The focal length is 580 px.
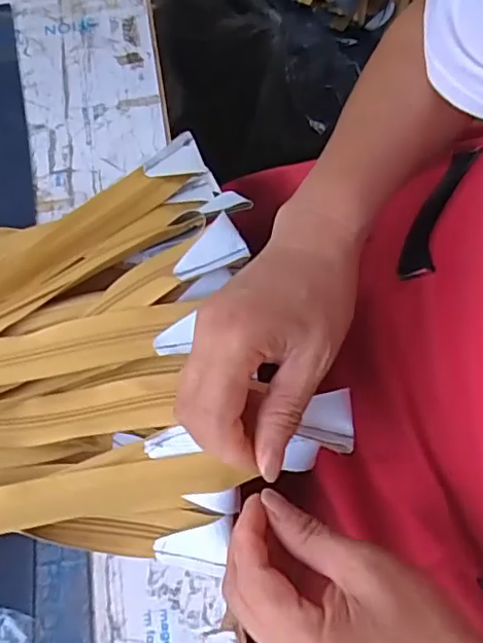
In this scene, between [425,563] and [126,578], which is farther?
[425,563]

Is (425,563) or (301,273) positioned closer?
(301,273)

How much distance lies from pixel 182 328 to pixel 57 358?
82 millimetres

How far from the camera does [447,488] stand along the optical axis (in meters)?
0.41

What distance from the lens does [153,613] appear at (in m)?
0.39

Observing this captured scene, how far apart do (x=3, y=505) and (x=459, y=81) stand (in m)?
0.37

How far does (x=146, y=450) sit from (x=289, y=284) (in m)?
0.14

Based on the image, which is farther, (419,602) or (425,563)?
(425,563)

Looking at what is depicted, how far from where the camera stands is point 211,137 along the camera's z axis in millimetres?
830

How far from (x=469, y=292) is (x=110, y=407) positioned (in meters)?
0.23

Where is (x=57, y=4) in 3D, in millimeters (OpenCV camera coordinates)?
(-180, -309, 506)

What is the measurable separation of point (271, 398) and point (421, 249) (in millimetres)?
160

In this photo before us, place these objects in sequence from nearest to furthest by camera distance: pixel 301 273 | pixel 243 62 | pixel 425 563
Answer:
pixel 301 273 → pixel 425 563 → pixel 243 62

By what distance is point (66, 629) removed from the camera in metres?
0.39

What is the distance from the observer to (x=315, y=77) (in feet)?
2.63

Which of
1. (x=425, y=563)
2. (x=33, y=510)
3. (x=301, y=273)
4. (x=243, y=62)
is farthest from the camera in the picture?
(x=243, y=62)

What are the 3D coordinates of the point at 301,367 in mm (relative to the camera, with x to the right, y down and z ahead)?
(28, 20, 291)

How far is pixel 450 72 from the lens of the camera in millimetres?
327

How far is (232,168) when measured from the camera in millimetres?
848

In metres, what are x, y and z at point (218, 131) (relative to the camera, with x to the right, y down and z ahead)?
(-0.034, -0.288, 0.826)

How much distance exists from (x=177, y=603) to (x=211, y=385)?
189mm

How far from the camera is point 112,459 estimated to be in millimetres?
361

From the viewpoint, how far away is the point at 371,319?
1.436ft
